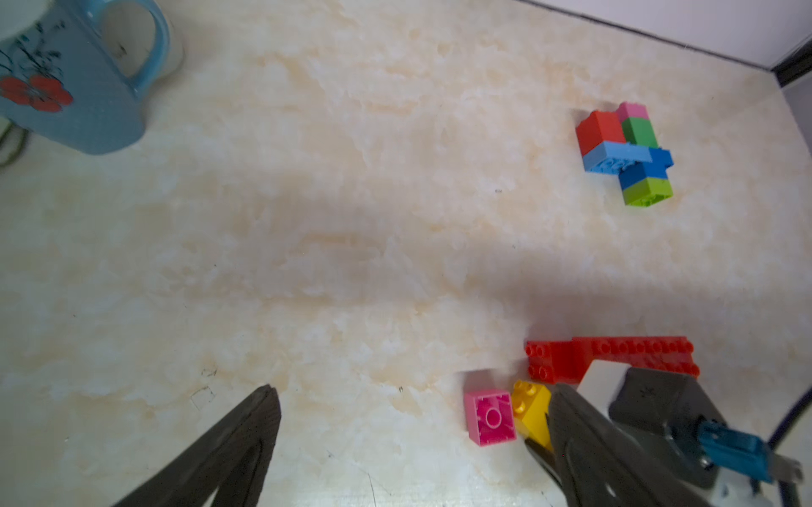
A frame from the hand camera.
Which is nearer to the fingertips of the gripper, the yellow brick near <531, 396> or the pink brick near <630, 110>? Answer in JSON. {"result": "yellow brick"}
